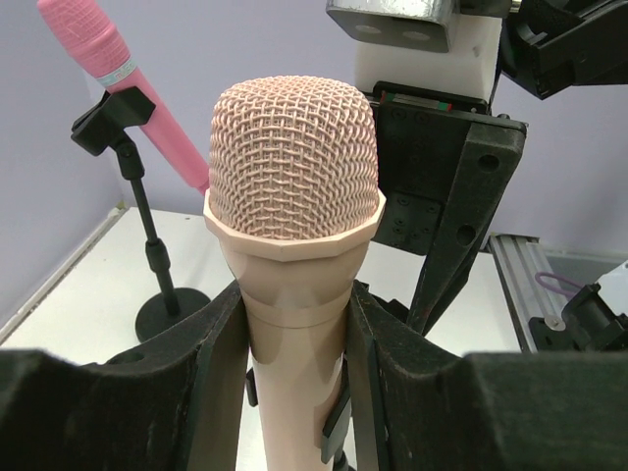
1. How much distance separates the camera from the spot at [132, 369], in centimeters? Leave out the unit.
7
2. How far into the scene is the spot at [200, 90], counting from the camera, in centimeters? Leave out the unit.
63
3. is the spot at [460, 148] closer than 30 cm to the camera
yep
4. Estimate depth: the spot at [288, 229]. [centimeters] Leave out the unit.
9
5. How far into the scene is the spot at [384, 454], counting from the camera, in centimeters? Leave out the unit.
7
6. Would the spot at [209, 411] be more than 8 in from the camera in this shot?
nope
